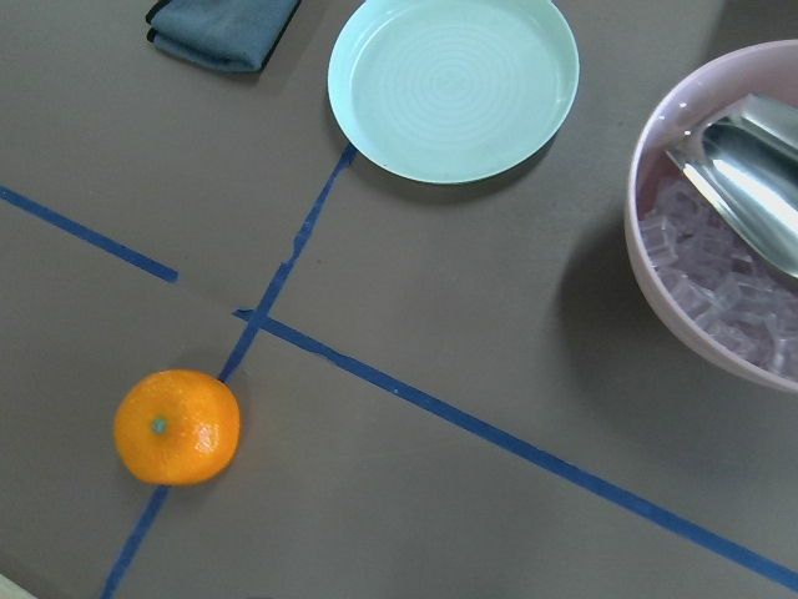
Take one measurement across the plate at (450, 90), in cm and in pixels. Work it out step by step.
True size ≈ 18.3 cm
Edges: (328, 91), (575, 91)
Size in the image = 575 − 328 = 247 px
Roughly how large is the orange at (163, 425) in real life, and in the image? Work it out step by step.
True size ≈ 7.4 cm
Edges: (115, 421), (239, 433)
Size in the image = √((239 − 115)² + (433 − 421)²) = 125 px
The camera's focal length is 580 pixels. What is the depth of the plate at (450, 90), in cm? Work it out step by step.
Depth = focal length × true size ÷ size in the image = 580 × 18.3 ÷ 247 = 43.0 cm
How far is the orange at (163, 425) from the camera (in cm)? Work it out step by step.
Depth = focal length × true size ÷ size in the image = 580 × 7.4 ÷ 125 = 34.3 cm
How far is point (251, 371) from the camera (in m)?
0.404
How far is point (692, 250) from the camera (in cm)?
33.7
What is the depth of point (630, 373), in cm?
37.2
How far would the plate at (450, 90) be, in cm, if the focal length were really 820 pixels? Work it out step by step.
Depth = focal length × true size ÷ size in the image = 820 × 18.3 ÷ 247 = 60.8 cm
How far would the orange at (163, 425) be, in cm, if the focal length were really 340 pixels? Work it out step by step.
Depth = focal length × true size ÷ size in the image = 340 × 7.4 ÷ 125 = 20.1 cm
